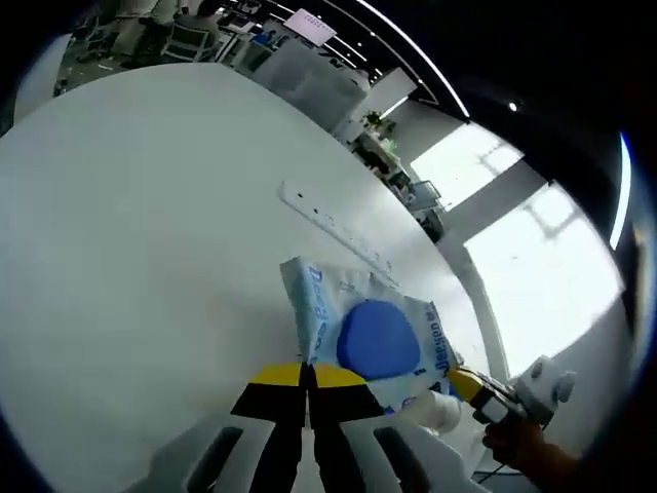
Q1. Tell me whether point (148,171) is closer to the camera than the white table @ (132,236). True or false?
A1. False.

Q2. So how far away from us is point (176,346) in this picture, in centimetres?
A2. 11.9 centimetres.

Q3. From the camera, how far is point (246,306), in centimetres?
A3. 17.3 centimetres.

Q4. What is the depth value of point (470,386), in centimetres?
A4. 15.9 centimetres.

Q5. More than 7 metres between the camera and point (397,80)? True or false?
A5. False.

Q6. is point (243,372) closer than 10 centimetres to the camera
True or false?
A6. False.

